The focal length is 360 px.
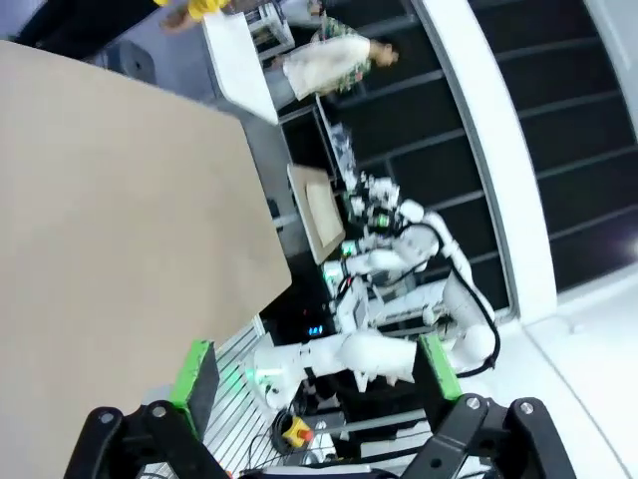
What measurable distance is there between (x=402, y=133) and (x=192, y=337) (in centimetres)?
406.3

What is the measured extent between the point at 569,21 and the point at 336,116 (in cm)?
335.9

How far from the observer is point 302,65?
2179 mm

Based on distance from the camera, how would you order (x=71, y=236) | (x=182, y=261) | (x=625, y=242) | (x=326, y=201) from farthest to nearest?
(x=625, y=242) → (x=326, y=201) → (x=182, y=261) → (x=71, y=236)

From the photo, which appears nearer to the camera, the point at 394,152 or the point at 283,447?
the point at 283,447

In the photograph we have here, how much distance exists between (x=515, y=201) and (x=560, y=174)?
26.66 inches

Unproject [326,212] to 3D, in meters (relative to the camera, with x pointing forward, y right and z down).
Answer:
(2.512, 0.057, -0.230)

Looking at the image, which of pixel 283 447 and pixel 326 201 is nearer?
pixel 283 447

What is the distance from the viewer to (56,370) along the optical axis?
33.8cm

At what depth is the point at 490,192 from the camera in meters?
3.856

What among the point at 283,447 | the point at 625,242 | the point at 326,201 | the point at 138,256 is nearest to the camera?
the point at 138,256

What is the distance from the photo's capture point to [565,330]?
3269 mm

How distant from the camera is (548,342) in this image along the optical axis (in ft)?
10.725

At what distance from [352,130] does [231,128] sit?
138.38 inches

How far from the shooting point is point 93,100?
0.510 meters

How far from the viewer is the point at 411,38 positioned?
12.741 ft

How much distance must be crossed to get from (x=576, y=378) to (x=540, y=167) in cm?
234.9

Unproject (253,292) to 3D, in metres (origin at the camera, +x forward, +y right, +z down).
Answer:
(0.930, -0.169, 0.124)

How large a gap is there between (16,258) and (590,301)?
4825mm

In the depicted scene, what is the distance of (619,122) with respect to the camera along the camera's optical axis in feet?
10.206

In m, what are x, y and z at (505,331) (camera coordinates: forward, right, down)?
(3.920, 2.283, 1.053)

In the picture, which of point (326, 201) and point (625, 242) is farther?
point (625, 242)

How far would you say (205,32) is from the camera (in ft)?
3.585
